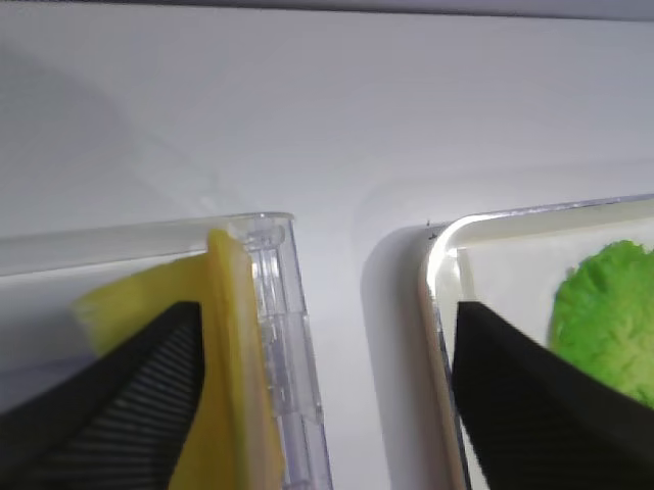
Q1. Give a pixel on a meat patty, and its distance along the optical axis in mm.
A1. no meat patty in this image

Q2. Point to any tray.
A2. <434, 246>

Q3. How far does the camera sit from the surface at <36, 255>? [mm] Digits only.
A3. 185

